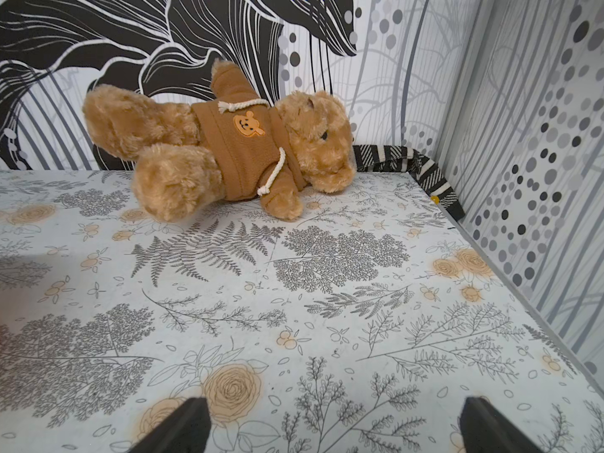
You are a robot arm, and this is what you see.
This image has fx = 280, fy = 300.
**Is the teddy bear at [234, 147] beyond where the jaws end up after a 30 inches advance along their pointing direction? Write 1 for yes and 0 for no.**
0

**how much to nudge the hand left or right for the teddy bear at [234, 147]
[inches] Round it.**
left by 5 inches

